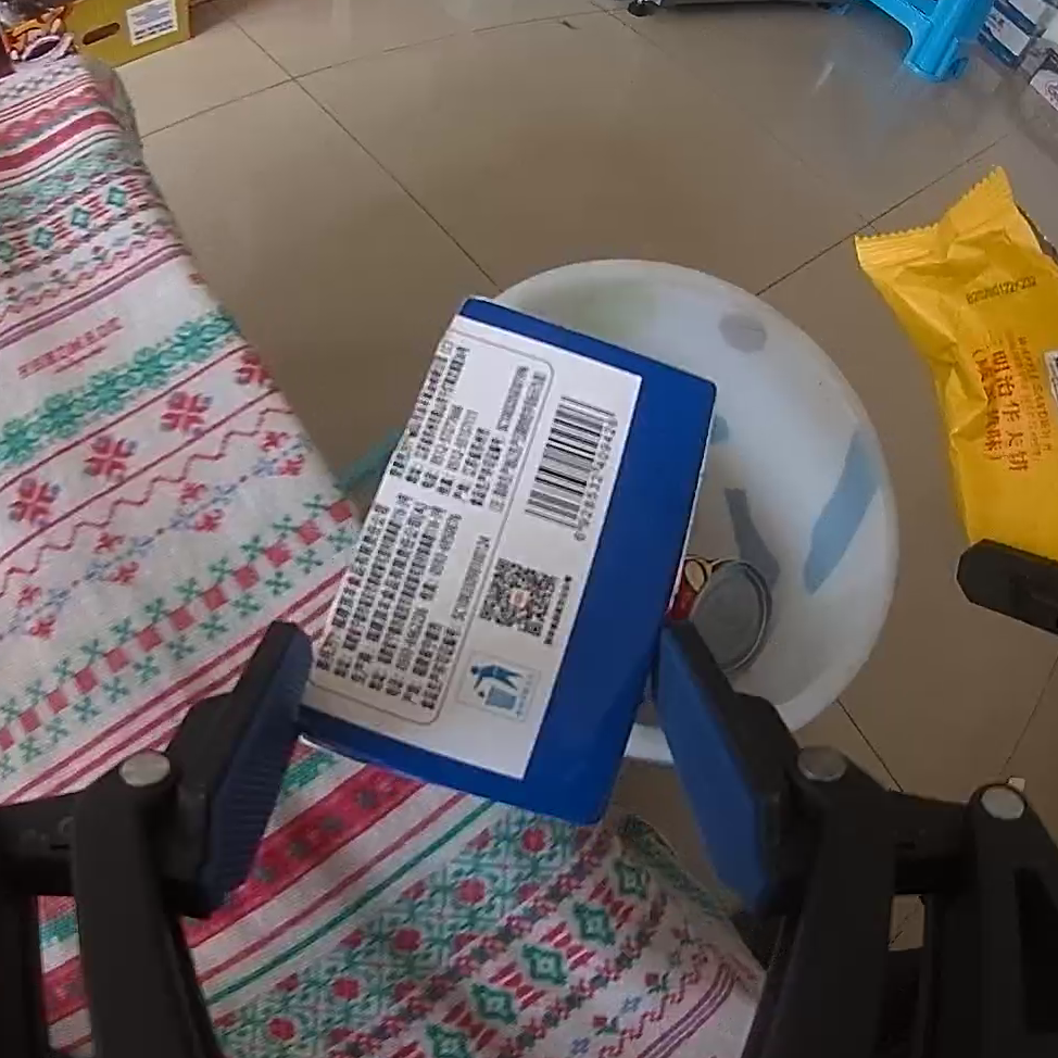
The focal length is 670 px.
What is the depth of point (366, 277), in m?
0.624
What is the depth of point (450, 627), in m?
0.110
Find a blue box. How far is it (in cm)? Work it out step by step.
Pixel: (509, 567)
Edges: (368, 512), (666, 609)
Span in the image = sqrt((666 - 368)**2 + (609 - 512)**2) = 313 px
Actual span ~ 5.5 cm
Distance from the camera = focal length * actual span / span in the image = 670 * 5.5 / 313 = 11.8 cm
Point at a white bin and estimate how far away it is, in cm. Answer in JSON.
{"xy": [857, 480], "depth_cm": 23.9}
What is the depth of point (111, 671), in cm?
15.5
